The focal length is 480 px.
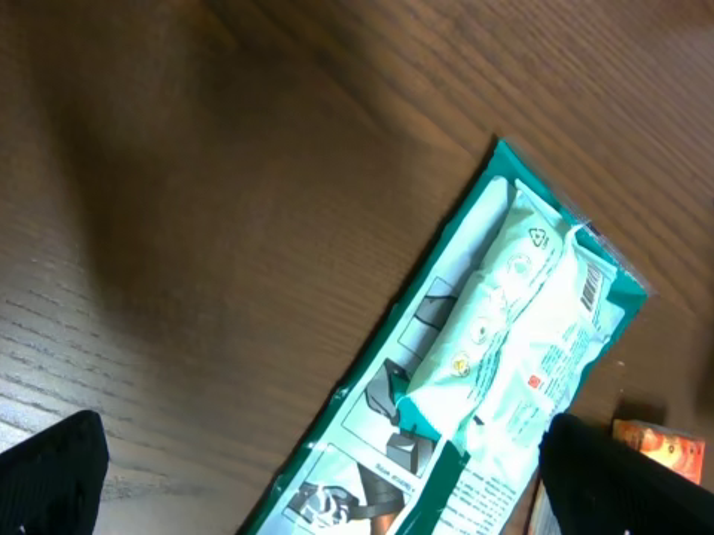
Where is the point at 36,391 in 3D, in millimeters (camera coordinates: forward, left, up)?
(174, 122, -47)

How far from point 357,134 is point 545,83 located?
12.3 centimetres

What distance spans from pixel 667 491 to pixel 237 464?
182 mm

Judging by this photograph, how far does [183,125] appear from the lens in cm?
19.3

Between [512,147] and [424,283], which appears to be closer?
[424,283]

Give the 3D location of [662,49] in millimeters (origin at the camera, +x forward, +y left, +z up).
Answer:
(321, -193, 139)

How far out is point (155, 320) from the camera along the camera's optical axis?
192 mm

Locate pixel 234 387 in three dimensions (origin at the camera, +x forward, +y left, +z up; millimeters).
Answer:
(208, 54, -52)

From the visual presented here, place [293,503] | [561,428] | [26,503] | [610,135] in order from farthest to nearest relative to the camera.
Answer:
[610,135] > [293,503] > [561,428] > [26,503]

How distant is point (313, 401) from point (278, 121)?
0.129 meters

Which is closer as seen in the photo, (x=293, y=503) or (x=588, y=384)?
(x=293, y=503)

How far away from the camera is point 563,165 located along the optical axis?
0.288 meters

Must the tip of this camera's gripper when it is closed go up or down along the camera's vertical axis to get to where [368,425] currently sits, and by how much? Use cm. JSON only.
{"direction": "down", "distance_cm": 4.0}

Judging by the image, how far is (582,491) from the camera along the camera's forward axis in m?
0.083

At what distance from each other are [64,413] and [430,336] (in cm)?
16.0

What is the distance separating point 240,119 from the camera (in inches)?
8.01

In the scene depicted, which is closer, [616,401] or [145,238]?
[145,238]

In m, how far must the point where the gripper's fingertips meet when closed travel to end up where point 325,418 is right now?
0.134

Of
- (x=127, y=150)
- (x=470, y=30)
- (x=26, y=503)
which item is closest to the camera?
(x=26, y=503)

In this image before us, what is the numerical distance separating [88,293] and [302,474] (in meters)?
0.122

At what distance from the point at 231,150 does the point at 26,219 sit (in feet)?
0.273

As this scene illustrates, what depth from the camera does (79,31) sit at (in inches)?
6.86

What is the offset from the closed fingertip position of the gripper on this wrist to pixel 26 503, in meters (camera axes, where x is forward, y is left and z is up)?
(-0.026, 0.042, -0.002)

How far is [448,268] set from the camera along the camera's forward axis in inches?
9.49

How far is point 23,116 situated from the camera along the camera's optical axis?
0.167 metres

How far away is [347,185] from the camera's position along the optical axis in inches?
8.95

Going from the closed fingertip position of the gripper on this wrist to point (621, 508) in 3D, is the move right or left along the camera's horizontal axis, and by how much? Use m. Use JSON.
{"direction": "right", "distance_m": 0.047}
